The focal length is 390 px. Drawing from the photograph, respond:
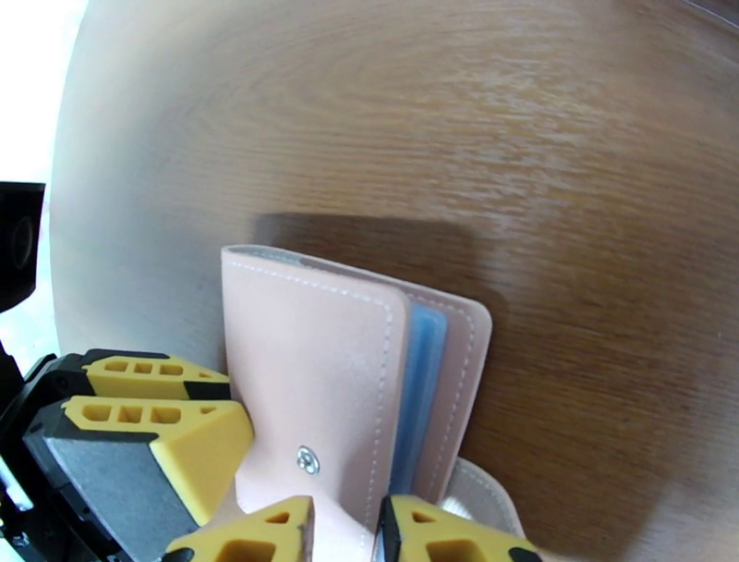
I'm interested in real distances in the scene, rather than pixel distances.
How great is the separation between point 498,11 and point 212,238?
0.13m

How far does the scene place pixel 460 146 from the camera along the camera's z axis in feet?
0.27

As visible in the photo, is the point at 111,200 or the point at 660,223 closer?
the point at 660,223

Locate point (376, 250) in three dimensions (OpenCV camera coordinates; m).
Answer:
(0.003, -0.015, 0.102)

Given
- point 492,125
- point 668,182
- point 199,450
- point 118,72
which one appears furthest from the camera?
point 118,72

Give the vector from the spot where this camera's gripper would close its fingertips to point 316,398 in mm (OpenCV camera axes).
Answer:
(-14, -26, 7)

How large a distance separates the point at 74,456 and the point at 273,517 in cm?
6.1

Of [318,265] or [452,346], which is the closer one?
[452,346]

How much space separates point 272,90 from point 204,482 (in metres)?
0.13

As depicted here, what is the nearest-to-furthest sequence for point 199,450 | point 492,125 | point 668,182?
point 668,182
point 492,125
point 199,450

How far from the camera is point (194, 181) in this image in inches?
5.70

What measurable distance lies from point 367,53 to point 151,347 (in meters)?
0.19

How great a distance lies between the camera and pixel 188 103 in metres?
0.14

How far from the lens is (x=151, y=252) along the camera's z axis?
0.583 ft

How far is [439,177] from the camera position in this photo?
0.09 meters

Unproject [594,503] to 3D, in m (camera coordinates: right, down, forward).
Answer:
(0.060, 0.051, 0.076)

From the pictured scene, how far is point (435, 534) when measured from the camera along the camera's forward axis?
0.224 feet

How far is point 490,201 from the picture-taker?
0.269 feet

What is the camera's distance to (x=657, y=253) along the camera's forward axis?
62mm

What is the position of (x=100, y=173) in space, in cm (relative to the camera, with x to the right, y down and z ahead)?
(-19.2, -9.7, 22.1)

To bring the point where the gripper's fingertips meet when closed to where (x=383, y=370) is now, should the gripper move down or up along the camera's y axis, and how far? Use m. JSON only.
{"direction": "up", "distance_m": 0.035}

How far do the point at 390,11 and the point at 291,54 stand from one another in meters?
0.04

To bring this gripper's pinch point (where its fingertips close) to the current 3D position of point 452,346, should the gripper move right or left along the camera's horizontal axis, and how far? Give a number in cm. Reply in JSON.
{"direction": "right", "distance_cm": 1.8}

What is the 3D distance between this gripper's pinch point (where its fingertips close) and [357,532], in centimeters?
1.8

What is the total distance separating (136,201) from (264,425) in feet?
0.49

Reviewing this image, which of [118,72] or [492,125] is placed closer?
[492,125]

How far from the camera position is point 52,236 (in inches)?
14.51
